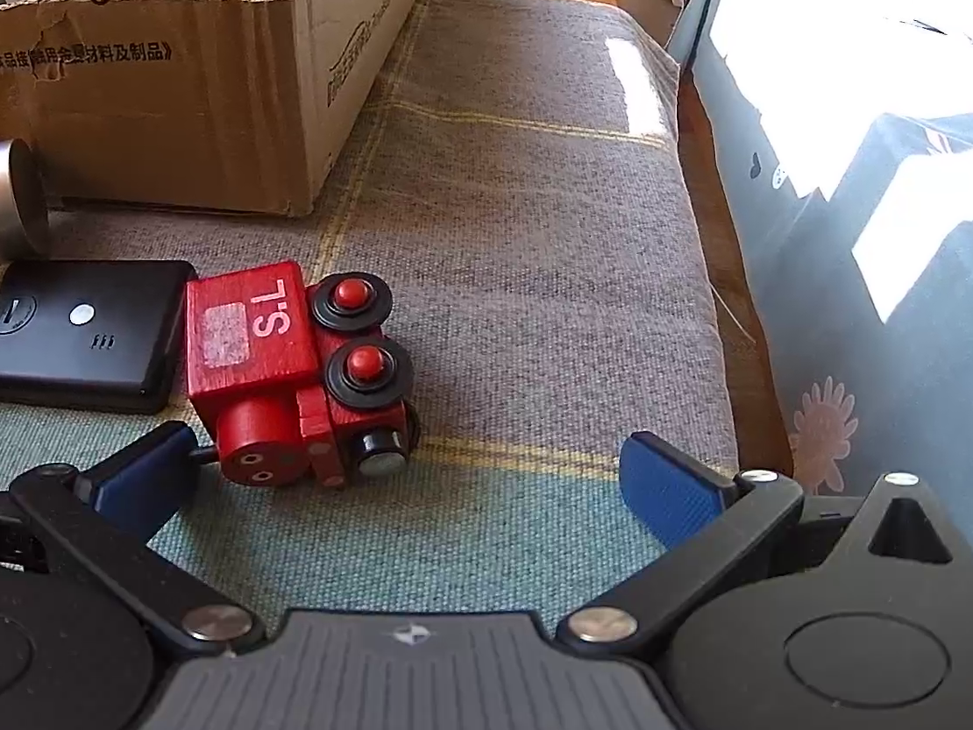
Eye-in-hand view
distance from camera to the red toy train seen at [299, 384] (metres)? Depth: 0.135 m.
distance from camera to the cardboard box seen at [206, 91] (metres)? Depth: 0.173 m.
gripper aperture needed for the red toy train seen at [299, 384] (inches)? That'd be about 1.9 in.
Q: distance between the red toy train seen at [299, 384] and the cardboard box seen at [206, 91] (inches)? Roughly 3.6 in.
